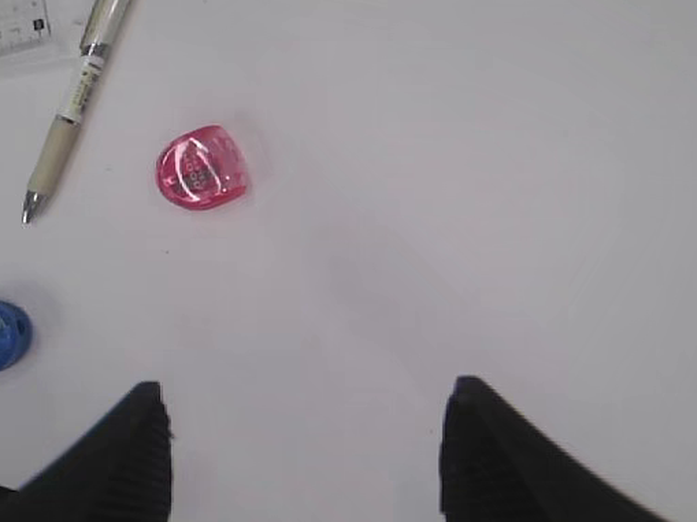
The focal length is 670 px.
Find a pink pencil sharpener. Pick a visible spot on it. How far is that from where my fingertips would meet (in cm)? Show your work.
Where the fingertips would meet: at (301, 398), depth: about 12.1 cm
Pink pencil sharpener: at (200, 170), depth: about 32.1 cm
Forward = object depth - fingertip depth = 32.1 - 12.1 = 20.0 cm
Right of the fingertips: about -5.0 cm
Down from the fingertips: about -6.7 cm
Straight-line distance = sqrt(forward^2 + right^2 + down^2) = sqrt(20.0^2 + (-5.0)^2 + (-6.7)^2) = 21.7 cm
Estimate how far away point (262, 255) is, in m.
0.337
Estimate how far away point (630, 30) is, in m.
0.334
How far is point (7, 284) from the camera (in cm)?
33.9
